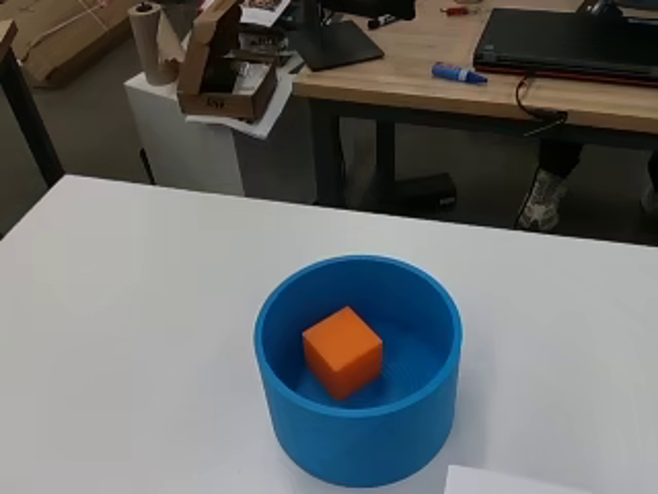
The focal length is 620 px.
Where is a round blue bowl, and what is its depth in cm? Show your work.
Pixel: (288, 410)
Edges: (260, 371), (457, 371)
Span in the image = 457 − 260 = 197 px
Actual span ≈ 14.7 cm
Distance = focal length × actual span / span in the image = 620 × 14.7 / 197 = 46.3 cm
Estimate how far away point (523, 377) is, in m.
0.568
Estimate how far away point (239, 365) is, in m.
0.599
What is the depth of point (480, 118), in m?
1.172
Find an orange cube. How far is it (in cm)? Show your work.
Pixel: (344, 350)
Edges: (320, 321), (366, 382)
Span in the image = √((366 − 320)² + (382 − 321)²) = 76 px
Actual span ≈ 6.8 cm
Distance = focal length × actual span / span in the image = 620 × 6.8 / 76 = 55.5 cm
